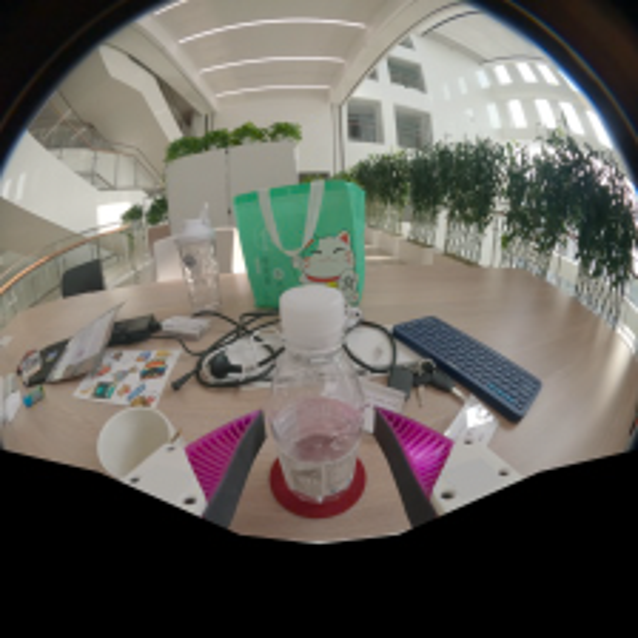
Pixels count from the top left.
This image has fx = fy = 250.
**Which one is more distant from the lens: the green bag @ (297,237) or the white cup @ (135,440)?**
I'd go with the green bag.

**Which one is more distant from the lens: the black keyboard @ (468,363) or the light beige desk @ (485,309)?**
I'd go with the light beige desk.

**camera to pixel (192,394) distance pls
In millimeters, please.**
Looks like 290 mm.

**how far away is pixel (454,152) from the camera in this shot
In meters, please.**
Somewhere near 2.00 m.

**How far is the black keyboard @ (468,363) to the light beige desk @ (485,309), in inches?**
~12 in

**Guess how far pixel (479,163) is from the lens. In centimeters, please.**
Approximately 174 cm.

